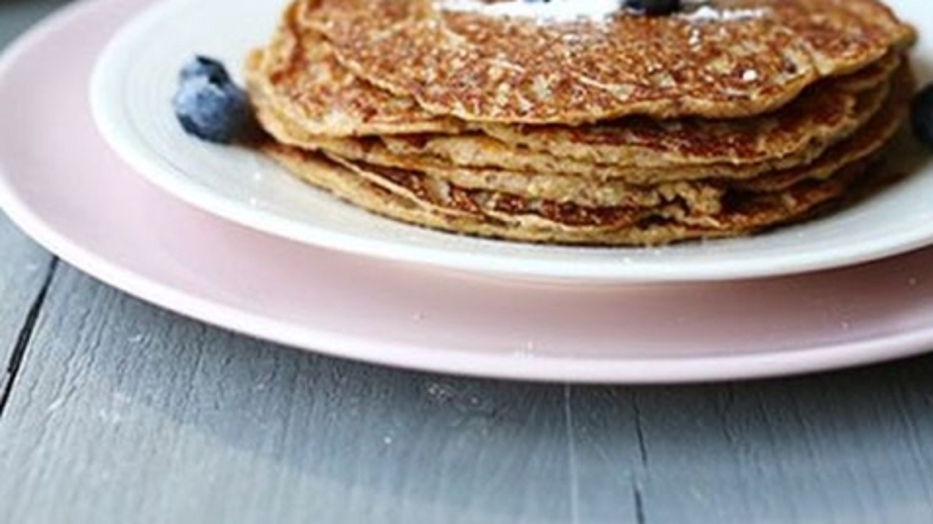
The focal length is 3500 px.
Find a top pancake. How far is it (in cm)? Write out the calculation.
Pixel: (587, 38)
Edge pixels: (306, 20), (910, 38)
Span in pixels = √((910 - 306)² + (38 - 20)²) = 604 px
Real span ≈ 13.9 cm
Depth = focal length × real span / span in pixels = 3500 × 13.9 / 604 = 80.5 cm
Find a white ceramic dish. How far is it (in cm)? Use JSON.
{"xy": [836, 239], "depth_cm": 74.9}
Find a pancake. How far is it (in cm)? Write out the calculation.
Pixel: (581, 90)
Edge pixels: (247, 79), (904, 96)
Span in pixels = √((904 - 247)² + (96 - 79)²) = 657 px
Real span ≈ 14.6 cm
Depth = focal length × real span / span in pixels = 3500 × 14.6 / 657 = 77.8 cm
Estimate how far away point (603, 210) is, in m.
0.753
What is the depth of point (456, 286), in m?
0.750
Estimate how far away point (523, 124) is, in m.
0.751
